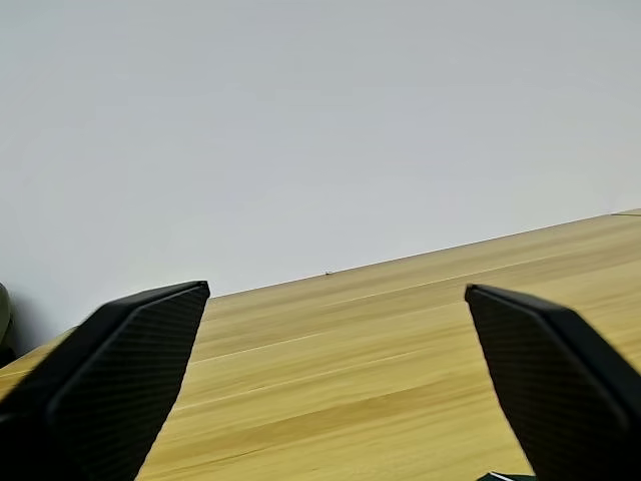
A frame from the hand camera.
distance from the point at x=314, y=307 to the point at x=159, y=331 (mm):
539
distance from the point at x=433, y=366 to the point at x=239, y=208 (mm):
576
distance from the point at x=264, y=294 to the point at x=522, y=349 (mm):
691
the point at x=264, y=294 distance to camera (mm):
729
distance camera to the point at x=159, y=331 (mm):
71
